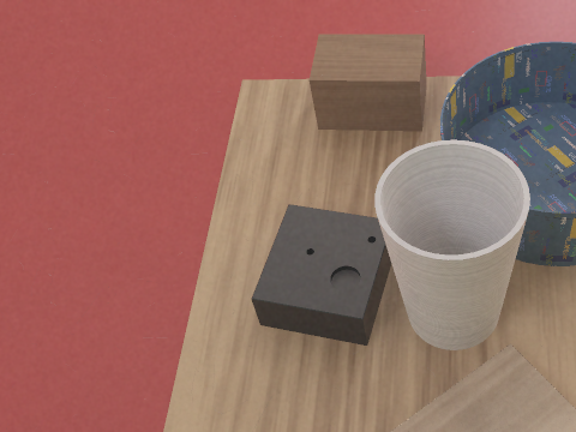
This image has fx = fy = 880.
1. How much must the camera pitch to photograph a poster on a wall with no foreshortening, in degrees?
51°.
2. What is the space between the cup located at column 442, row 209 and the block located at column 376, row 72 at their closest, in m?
0.117 m.
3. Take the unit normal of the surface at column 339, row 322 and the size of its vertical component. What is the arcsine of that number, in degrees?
0°.
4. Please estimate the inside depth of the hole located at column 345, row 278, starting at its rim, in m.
0.004 m.
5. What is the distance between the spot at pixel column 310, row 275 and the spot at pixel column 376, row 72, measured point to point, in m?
0.158 m.
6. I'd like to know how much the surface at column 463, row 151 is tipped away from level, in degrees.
83°.
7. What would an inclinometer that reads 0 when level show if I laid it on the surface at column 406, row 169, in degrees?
84°.
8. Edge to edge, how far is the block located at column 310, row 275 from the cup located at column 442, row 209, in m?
0.014 m.
